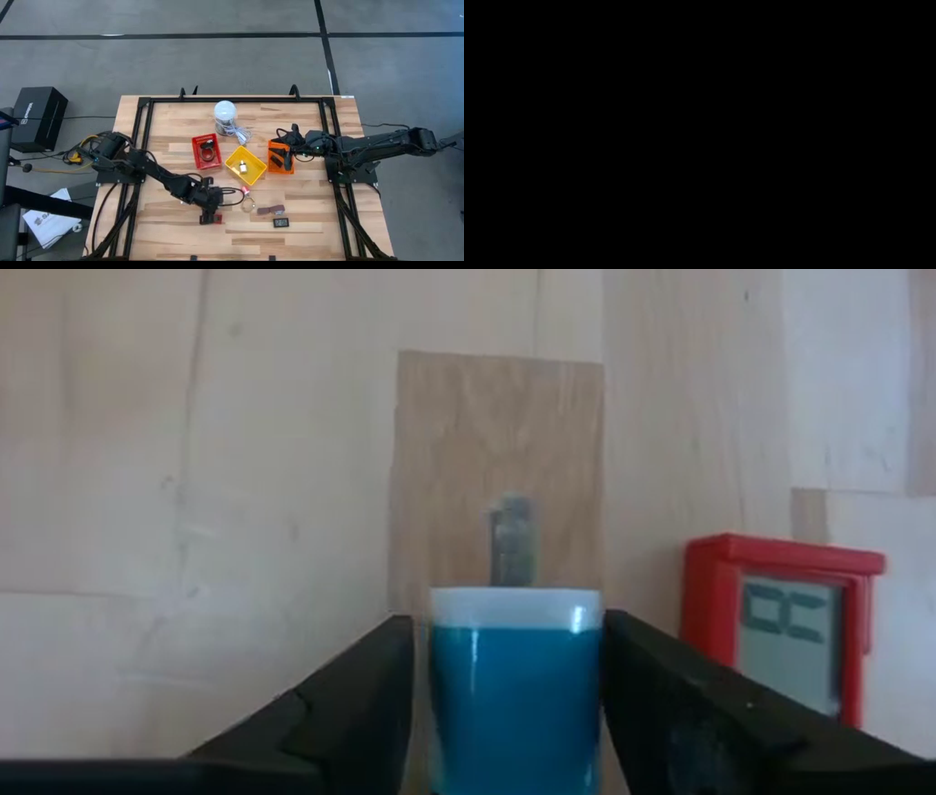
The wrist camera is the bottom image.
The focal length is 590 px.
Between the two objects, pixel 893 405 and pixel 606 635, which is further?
pixel 893 405

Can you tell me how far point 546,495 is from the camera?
128mm

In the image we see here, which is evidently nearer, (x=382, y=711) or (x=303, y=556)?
(x=382, y=711)

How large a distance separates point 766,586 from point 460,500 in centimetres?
6.4

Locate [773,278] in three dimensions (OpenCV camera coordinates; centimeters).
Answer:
(7.3, -6.0, 14.1)

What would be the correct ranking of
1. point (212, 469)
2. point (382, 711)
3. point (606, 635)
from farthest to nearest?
point (212, 469)
point (606, 635)
point (382, 711)

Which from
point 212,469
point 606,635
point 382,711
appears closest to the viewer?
point 382,711

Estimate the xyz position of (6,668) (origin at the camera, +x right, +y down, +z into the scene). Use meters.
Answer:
(-0.091, 0.027, 0.112)

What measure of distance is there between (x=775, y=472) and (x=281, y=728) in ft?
0.394

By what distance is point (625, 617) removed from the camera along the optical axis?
103mm

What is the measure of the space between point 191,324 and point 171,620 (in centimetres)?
6.3

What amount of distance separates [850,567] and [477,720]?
0.264ft

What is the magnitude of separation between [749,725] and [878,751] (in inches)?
0.46

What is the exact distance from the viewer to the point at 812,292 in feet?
0.464

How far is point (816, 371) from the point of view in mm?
139

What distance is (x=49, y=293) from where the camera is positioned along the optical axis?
12.3 cm

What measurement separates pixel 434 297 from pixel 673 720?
100 mm

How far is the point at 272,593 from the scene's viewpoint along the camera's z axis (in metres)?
0.119

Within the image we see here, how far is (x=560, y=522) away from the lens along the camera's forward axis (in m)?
0.128

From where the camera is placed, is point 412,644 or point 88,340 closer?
point 412,644

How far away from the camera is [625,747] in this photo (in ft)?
0.304

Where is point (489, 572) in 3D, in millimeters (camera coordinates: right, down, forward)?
(4, 9, 124)

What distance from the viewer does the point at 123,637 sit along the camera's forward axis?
0.378ft
